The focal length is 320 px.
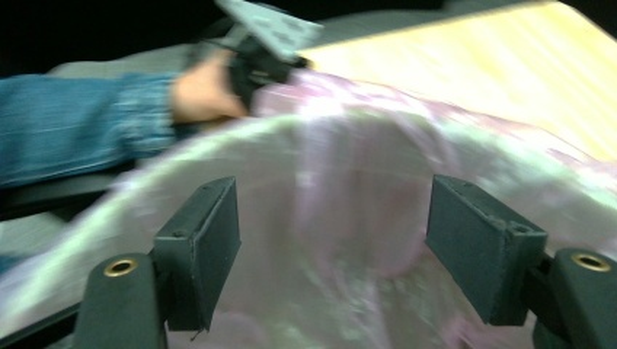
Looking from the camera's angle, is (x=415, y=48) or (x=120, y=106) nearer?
(x=120, y=106)

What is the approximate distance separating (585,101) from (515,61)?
0.323 ft

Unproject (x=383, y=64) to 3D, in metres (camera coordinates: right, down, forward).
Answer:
(0.109, -0.158, 0.454)

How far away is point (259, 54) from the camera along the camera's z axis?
29.8 cm

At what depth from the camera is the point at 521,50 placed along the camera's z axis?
0.45m

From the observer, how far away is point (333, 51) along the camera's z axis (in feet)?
1.57

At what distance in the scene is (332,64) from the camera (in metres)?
0.46

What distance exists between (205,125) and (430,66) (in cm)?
31.7

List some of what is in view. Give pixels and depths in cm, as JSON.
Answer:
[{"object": "denim sleeve", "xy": [79, 122], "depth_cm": 32.7}]

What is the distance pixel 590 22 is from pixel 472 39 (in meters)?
0.18

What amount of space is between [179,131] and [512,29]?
50.2cm

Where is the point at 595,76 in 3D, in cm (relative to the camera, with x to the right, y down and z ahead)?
(37.7, -12.8, 41.2)

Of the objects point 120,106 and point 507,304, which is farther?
point 120,106

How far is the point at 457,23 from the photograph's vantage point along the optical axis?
0.50 meters

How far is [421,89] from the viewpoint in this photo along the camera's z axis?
420 millimetres

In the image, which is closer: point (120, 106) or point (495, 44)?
point (120, 106)

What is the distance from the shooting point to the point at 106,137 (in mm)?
338

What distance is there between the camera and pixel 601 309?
2.06 inches
